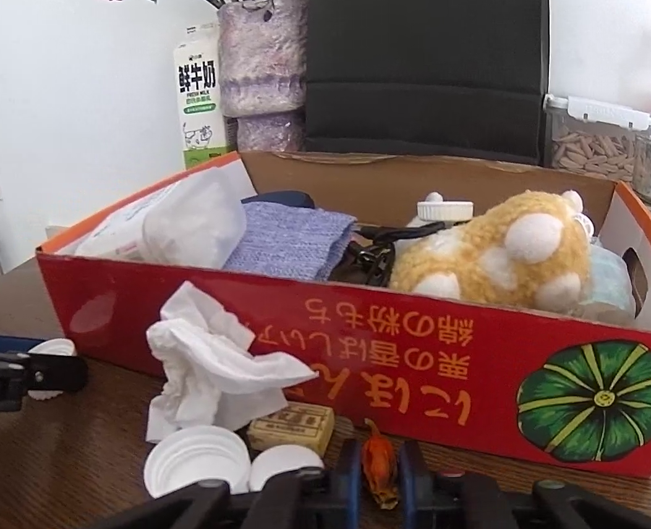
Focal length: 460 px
Q1. Which is farther away in this picture, the spot at x=426, y=18 or the spot at x=399, y=373?
1: the spot at x=399, y=373 2: the spot at x=426, y=18
A1. 2

Q2. Which is farther away in this picture, the spot at x=327, y=148 or the spot at x=284, y=246?
1: the spot at x=327, y=148 2: the spot at x=284, y=246
A2. 1

Q3. Which is farther away in this picture, the spot at x=582, y=185 or the spot at x=465, y=50?
1: the spot at x=582, y=185 2: the spot at x=465, y=50
A3. 2

Q4. What's the distance to the spot at x=109, y=218 from the camera position?
1: 0.247 m 2: 0.376 m 3: 0.163 m 4: 0.107 m
A4. 1

Q5. How far is it from the spot at x=465, y=50 over to the spot at x=399, y=373?
1: 0.360 m 2: 0.941 m 3: 0.582 m 4: 0.222 m
A5. 1

Q6. Not the pixel distance, the real one: how far is the spot at x=327, y=148 from the spot at x=284, y=246?
1: 0.069 m 2: 0.181 m 3: 0.112 m 4: 0.293 m
A6. 4

